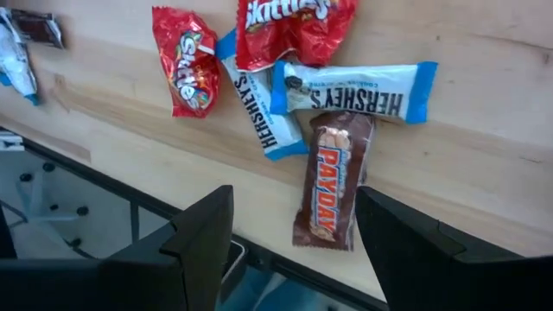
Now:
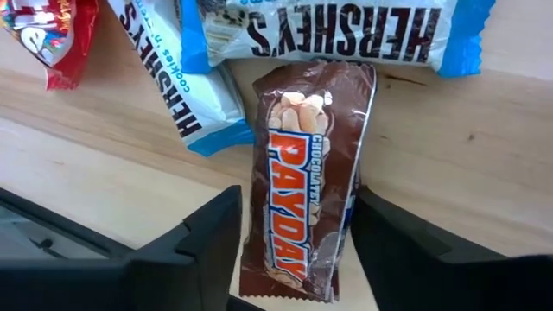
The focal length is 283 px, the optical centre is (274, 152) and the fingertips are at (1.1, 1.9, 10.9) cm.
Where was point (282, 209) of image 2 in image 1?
[323, 188]
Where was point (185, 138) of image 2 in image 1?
[265, 149]
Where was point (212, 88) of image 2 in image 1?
[285, 122]
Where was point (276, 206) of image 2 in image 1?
[320, 187]
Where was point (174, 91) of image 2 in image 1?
[264, 123]
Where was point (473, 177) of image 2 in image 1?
[427, 175]
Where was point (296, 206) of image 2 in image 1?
[331, 186]
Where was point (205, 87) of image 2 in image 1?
[282, 122]
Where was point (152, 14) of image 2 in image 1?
[257, 83]
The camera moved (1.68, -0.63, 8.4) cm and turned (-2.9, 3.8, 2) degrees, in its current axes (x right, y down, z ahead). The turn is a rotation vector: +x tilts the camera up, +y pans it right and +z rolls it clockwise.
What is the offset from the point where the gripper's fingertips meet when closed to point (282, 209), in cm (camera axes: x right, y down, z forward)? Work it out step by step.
Same point in image 1: (323, 188)
Lens distortion: small
Corrected for the turn = (323, 188) rotated by (2.9, -3.8, -2) degrees = (305, 172)
Shift in y = 172 − 209 = -37 px
Pixels from centre = 172 − 152 = 20 px
Depth = (focal length × move down − pixels from centre × move ahead) / shift = (283 × (-0.63) − 20 × 8.4) / (-37) = (-178.29 − 168) / (-37) = -346.29 / (-37) = 9.4 cm
Right of the camera = (x − centre x) × depth / focal length = (282 − 274) × 9.4 / 283 = 0.3 cm
Down from the camera = (y − centre y) × depth / focal length = (209 − 152) × 9.4 / 283 = 1.9 cm
Offset = (right, down, depth) − fingertips = (0.3, 1.9, 9.4) − (1.1, 1.9, 10.9) = (-0.8, 0.0, -1.5) cm
Between the fingers? yes
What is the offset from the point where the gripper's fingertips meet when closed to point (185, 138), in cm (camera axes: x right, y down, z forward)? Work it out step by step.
Same point in image 1: (265, 149)
Lens distortion: small
Corrected for the turn = (265, 149) rotated by (2.9, -3.8, -2) degrees = (246, 135)
Shift in x = 246 − 185 = 61 px
Pixels from centre = 246 − 274 = -28 px
Depth = (focal length × move right − pixels from centre × move ahead) / shift = (283 × 1.68 − (-28) × 8.4) / 61 = (475.44 − (-235.2)) / 61 = 710.64 / 61 = 11.6 cm
Right of the camera = (x − centre x) × depth / focal length = (185 − 274) × 11.6 / 283 = -3.6 cm
Down from the camera = (y − centre y) × depth / focal length = (138 − 152) × 11.6 / 283 = -0.6 cm
Offset = (right, down, depth) − fingertips = (-3.6, -0.6, 11.6) − (1.1, 1.9, 10.9) = (-4.7, -2.5, 0.7) cm
Between the fingers? no
